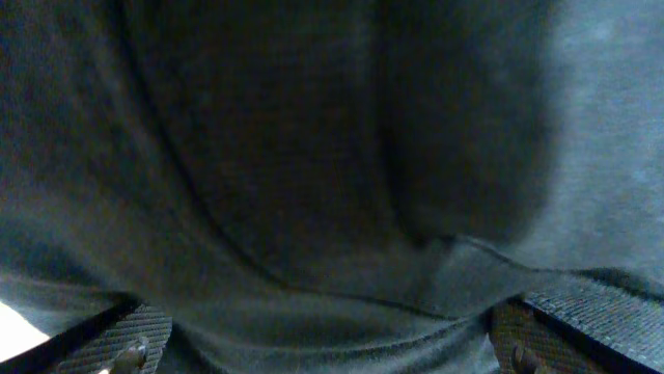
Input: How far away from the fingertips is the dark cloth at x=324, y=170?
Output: 4 cm
